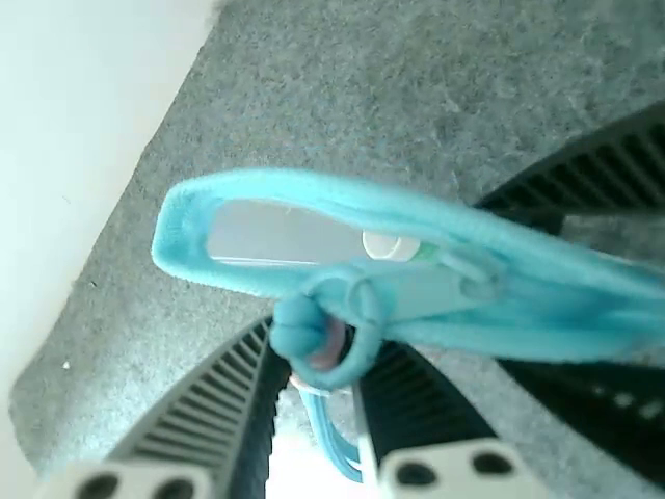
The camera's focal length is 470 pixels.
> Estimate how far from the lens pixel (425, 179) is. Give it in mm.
about 305 mm
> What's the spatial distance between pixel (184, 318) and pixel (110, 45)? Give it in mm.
about 239 mm
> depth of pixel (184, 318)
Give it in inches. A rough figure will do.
about 17 in
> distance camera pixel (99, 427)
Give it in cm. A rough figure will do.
about 49 cm
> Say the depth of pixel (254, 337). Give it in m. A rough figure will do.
about 0.12 m
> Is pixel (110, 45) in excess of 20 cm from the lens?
yes
